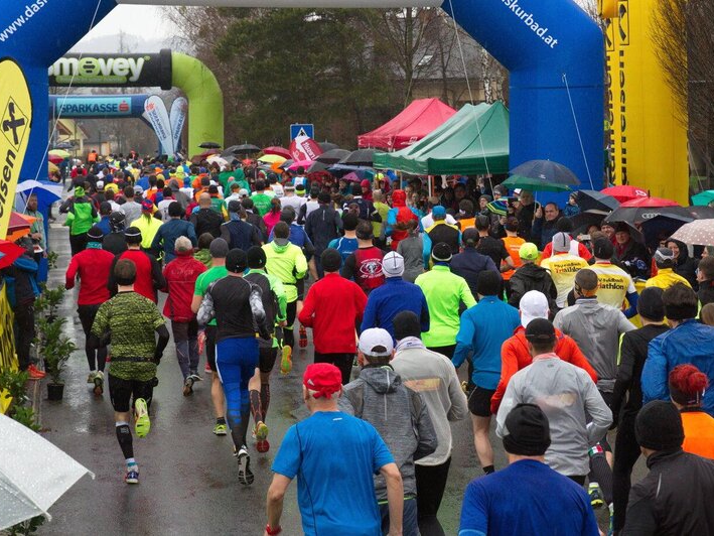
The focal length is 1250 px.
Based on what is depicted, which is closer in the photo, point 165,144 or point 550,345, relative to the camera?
point 550,345

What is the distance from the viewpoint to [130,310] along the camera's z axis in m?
9.35

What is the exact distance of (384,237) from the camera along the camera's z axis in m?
18.6

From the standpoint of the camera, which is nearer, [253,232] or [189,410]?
[189,410]

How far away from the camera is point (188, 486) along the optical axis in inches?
372

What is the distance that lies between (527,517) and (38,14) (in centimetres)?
1489

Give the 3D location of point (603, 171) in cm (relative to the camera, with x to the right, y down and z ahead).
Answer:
(372, -145, 1878)

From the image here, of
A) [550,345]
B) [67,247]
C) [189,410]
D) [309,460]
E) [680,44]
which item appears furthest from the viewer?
[67,247]

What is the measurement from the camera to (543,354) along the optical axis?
269 inches

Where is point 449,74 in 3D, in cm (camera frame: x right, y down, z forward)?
(493, -1032, 6648)

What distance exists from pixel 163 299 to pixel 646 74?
27.5 feet

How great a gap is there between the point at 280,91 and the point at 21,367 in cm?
3935

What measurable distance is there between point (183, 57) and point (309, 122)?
7001mm

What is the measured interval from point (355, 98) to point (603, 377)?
140ft

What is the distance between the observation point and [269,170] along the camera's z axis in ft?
106

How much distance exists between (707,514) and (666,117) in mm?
13701

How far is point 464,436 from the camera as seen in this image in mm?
10812

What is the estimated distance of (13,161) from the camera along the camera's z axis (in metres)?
11.1

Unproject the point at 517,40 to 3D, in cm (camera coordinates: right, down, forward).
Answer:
(233, -331, 1818)

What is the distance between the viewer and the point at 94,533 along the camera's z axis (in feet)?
27.4

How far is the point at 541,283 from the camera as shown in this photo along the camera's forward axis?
1087cm

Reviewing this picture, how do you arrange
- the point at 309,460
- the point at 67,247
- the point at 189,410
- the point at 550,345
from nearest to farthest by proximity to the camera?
1. the point at 309,460
2. the point at 550,345
3. the point at 189,410
4. the point at 67,247

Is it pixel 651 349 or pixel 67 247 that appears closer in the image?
pixel 651 349
